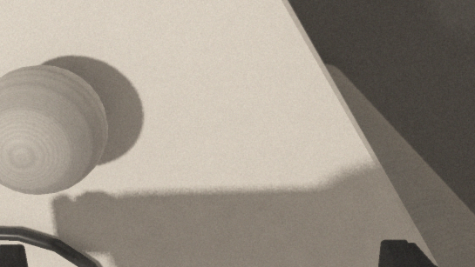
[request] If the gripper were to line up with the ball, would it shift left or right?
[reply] Left.
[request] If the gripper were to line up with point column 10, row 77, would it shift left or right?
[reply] Left.
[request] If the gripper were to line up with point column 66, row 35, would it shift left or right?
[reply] Left.
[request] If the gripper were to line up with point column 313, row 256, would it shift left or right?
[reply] Right.
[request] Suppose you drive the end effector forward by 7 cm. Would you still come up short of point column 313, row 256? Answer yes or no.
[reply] No.
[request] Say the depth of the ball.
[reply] Approximately 15.3 cm.
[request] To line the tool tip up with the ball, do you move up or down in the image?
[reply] Up.
